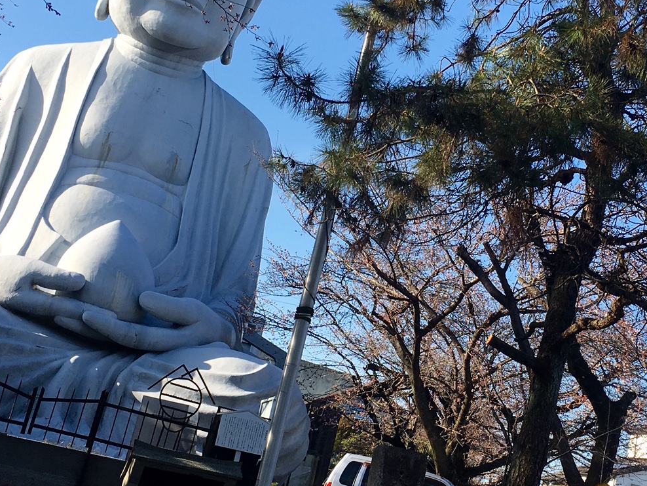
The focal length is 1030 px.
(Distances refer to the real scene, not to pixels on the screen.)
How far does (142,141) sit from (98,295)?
2786mm

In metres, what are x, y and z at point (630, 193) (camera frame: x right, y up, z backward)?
(2.15, 0.34, -7.07)

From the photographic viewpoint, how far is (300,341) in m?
9.39

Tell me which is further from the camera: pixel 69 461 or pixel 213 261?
pixel 213 261

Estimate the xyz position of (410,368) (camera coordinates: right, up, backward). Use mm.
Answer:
(976, -1401, -11487)

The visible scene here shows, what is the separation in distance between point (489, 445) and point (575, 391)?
451cm

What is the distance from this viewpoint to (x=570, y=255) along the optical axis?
8147mm

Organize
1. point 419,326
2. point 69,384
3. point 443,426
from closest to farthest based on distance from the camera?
1. point 419,326
2. point 69,384
3. point 443,426

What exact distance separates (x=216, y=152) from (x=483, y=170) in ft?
30.6

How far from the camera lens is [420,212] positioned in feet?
26.0

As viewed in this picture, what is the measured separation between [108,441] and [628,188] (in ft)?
23.6

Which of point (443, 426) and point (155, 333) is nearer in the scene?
point (155, 333)

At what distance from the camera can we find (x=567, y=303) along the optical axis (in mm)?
8538

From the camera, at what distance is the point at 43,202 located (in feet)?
48.2

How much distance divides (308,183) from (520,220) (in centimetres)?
166

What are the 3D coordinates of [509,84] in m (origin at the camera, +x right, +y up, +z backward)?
(1.40, 1.19, -7.68)

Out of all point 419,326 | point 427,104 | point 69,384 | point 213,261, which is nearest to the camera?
point 427,104

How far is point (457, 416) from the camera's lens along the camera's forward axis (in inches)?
651

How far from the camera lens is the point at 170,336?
13653mm

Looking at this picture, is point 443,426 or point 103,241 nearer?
point 103,241

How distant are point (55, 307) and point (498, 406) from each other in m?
8.35

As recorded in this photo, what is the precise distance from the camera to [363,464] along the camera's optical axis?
1623 cm

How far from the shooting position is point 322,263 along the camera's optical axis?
9416 mm
